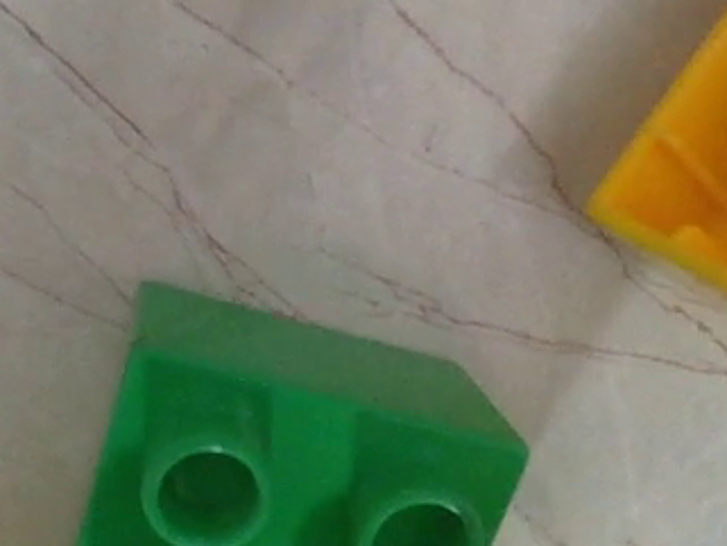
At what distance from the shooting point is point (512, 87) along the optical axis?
0.081m

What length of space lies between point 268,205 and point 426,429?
0.025 m

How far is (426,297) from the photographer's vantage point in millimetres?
84

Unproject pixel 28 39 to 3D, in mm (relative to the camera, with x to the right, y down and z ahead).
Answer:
(-28, -19, 72)

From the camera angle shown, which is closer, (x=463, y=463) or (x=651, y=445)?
(x=463, y=463)

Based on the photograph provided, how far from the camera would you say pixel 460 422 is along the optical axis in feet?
0.230

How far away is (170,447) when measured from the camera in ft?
0.197

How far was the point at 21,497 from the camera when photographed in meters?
0.081

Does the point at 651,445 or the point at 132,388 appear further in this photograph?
the point at 651,445

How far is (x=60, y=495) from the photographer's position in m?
0.082

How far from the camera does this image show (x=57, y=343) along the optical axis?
0.078m

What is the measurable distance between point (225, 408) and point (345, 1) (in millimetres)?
36

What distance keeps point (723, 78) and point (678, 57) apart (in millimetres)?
10

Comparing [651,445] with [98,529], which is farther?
[651,445]

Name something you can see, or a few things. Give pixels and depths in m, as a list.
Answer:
- green brick [281,535]: 0.067 m

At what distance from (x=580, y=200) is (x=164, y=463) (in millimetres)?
46

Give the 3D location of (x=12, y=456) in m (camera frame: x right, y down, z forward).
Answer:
(-0.033, 0.017, 0.080)

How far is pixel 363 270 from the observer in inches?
3.25
